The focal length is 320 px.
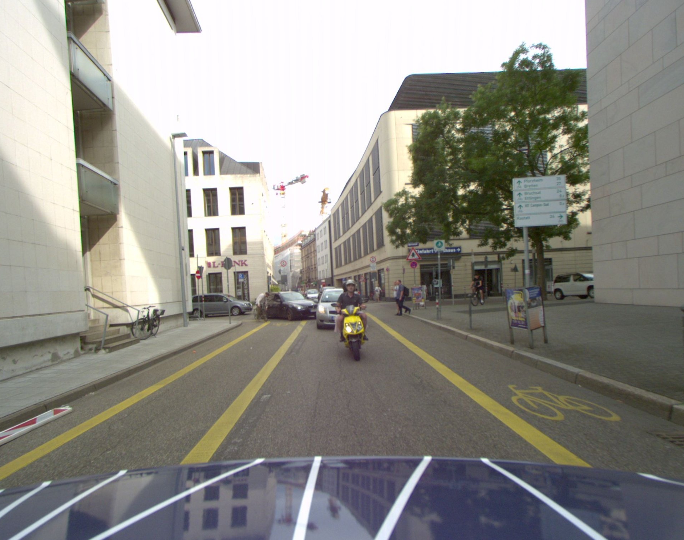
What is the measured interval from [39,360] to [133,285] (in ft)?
13.3

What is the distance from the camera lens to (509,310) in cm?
734

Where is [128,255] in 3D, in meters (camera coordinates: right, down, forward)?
(-6.96, -0.45, 10.05)

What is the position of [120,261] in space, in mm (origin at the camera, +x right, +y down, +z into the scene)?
(-6983, -267, 9689)

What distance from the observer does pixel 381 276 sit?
3679cm

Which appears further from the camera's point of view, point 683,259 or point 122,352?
point 683,259

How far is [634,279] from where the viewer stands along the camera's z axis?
12544 millimetres

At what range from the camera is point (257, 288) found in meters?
29.3

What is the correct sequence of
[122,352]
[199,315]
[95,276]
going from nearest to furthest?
[122,352]
[95,276]
[199,315]

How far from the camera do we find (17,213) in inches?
240

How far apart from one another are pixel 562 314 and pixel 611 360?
701 centimetres

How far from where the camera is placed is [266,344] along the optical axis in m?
9.93

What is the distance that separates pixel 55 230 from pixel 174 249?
685 centimetres

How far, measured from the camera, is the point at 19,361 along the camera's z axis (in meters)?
5.87

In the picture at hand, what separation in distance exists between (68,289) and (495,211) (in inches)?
726

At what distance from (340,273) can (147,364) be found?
5657cm

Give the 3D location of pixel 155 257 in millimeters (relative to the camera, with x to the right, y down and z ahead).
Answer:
(-7203, -460, 11999)

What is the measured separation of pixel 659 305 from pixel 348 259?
159 ft

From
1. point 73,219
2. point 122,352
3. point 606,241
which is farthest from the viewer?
point 606,241

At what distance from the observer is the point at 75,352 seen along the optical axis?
24.3 ft

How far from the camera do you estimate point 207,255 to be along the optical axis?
29.1 metres

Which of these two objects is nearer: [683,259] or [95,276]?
[95,276]

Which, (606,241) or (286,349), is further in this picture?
(606,241)
